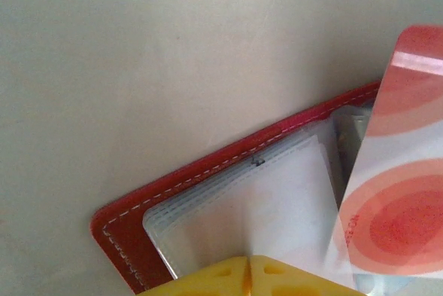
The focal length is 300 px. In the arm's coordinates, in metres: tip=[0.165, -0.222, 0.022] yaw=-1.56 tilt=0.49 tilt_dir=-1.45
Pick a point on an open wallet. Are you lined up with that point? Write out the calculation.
Open wallet: at (124, 231)
Going straight down, the gripper lands at: (233, 253)
Gap right in the picture ≈ -0.033 m
Gap up in the picture ≈ 0.022 m
Picture right, in the arm's axes = (cos(yaw), sin(yaw)) = (cos(-1.56), sin(-1.56)) = (0.011, -1.000)
Picture up, in the arm's axes = (-sin(yaw), cos(yaw)) = (1.000, 0.011)
Move = gap right · picture right + gap up · picture up = -0.033 · (0.011, -1.000) + 0.022 · (1.000, 0.011) = (0.022, 0.033) m
Target = tip + move = (0.165, -0.222) + (0.022, 0.033) = (0.187, -0.189) m
Distance to move = √(0.022² + 0.033²) = 0.040 m
Lined up (within 0.02 m)? 0.040 ≥ 0.02, so no
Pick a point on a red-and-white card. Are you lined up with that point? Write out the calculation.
Red-and-white card: at (410, 182)
Going straight down, the gripper lands at: (233, 253)
Gap right in the picture ≈ 0.042 m
Gap up in the picture ≈ 0.030 m
Picture right, in the arm's axes = (cos(yaw), sin(yaw)) = (cos(-1.56), sin(-1.56)) = (0.011, -1.000)
Picture up, in the arm's axes = (-sin(yaw), cos(yaw)) = (1.000, 0.011)
Move = gap right · picture right + gap up · picture up = 0.042 · (0.011, -1.000) + 0.030 · (1.000, 0.011) = (0.030, -0.042) m
Target = tip + move = (0.165, -0.222) + (0.030, -0.042) = (0.195, -0.264) m
Distance to move = √(0.030² + (-0.042)²) = 0.052 m
Lined up (within 0.02 m)? 0.052 ≥ 0.02, so no
